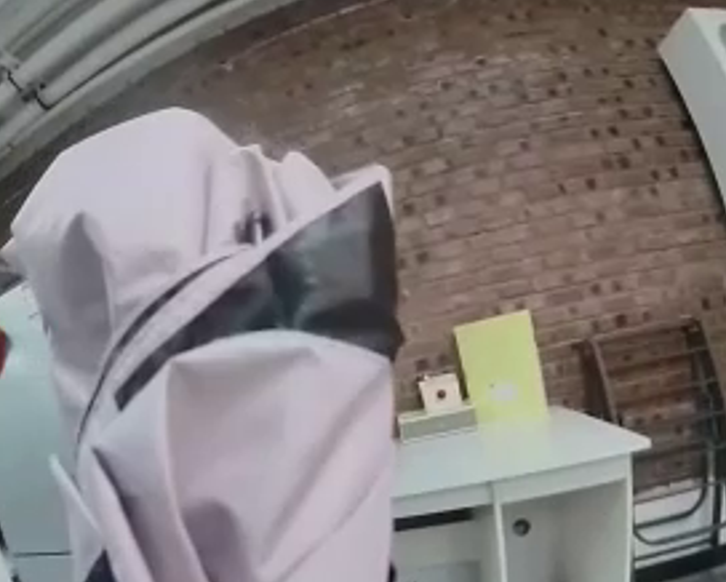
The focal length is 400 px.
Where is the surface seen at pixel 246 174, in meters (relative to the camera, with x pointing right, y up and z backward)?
(-0.022, 0.024, -0.082)

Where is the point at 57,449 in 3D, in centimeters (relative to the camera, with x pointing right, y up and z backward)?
(-85.6, -40.1, -86.5)

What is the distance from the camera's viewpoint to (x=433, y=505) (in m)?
0.851

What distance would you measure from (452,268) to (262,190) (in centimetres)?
148.4

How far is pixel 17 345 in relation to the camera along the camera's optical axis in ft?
3.033

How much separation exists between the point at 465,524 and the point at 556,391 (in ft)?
1.848

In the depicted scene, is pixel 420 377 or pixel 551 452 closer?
pixel 551 452

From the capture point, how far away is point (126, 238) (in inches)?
2.55

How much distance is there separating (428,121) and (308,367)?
171.5cm

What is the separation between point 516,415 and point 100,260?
4.552 ft

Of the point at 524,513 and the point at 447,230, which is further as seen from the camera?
the point at 447,230

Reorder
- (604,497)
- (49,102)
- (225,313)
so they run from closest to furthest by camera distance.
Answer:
(225,313) → (604,497) → (49,102)

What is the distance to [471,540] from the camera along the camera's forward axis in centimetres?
123.8

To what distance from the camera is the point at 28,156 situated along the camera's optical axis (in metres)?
1.791

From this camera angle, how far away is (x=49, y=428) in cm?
87.7

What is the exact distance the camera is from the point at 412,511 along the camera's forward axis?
0.848 metres

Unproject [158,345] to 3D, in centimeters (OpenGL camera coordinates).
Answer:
(-3.1, -0.7, -5.7)

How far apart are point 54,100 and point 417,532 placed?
233.7cm

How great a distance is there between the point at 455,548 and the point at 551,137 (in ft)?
4.955

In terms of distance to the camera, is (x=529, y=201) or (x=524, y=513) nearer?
(x=524, y=513)

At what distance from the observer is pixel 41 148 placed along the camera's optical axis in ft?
5.883

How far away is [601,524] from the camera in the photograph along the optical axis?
0.891 metres

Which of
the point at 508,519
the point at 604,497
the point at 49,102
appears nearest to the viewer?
the point at 604,497
